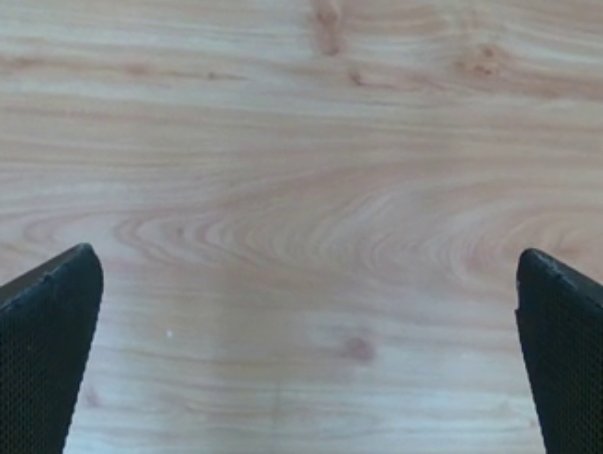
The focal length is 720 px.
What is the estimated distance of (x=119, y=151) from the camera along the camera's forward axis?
35.8 cm

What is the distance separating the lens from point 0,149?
1.147 feet

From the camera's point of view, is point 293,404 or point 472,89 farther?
point 472,89

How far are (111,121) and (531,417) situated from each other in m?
0.26

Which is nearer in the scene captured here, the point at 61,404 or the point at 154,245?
the point at 61,404

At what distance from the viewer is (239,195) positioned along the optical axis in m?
0.37

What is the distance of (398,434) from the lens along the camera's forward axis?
37.0 centimetres

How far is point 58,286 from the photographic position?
12.7 cm

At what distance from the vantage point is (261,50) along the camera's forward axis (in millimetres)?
374

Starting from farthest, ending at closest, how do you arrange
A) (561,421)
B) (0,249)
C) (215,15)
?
(215,15) > (0,249) > (561,421)

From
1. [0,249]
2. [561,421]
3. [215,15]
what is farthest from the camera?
[215,15]

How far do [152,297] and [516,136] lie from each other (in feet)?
0.69

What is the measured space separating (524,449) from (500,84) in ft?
0.64

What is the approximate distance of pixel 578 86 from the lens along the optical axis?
40.2 centimetres

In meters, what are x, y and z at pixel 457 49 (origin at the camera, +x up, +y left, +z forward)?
(0.098, -0.086, 0.392)

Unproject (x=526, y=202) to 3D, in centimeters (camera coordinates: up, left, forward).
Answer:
(1.3, -12.2, 39.1)

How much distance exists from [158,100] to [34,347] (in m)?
0.26

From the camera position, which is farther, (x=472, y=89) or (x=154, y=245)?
(x=472, y=89)

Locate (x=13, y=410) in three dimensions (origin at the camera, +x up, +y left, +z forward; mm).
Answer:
(-27, 43, 109)

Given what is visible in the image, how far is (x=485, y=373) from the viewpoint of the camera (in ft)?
1.25

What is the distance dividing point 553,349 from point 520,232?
0.27 meters

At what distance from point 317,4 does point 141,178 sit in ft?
0.43

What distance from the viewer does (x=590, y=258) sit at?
1.294ft
